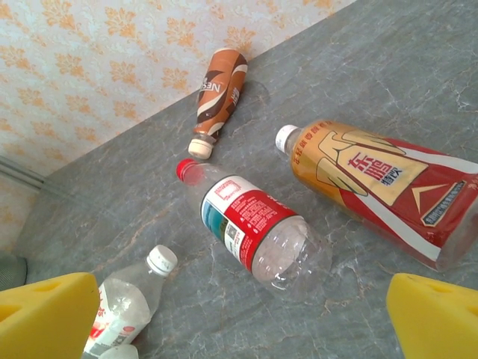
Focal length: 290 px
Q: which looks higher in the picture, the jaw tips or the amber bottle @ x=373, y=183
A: the amber bottle @ x=373, y=183
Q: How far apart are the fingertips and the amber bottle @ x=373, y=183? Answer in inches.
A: 6 inches
